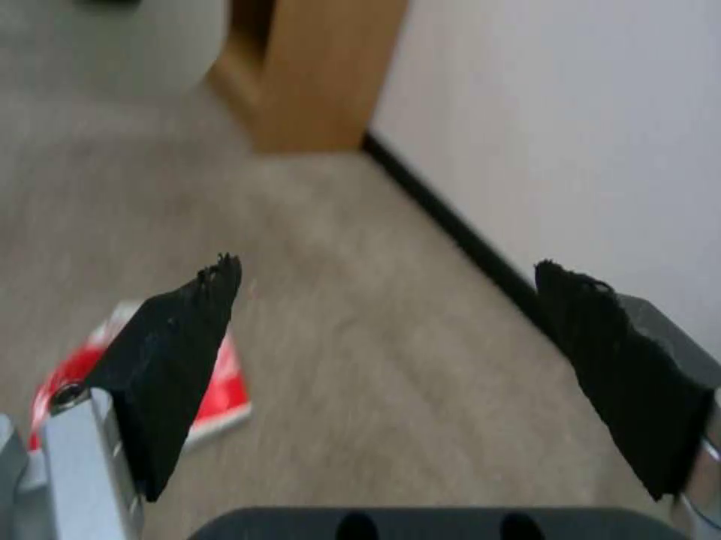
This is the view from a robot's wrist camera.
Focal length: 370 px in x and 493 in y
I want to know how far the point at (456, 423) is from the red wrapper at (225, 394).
0.295 meters

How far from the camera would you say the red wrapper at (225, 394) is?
0.356 meters

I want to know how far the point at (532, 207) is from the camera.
0.710 meters

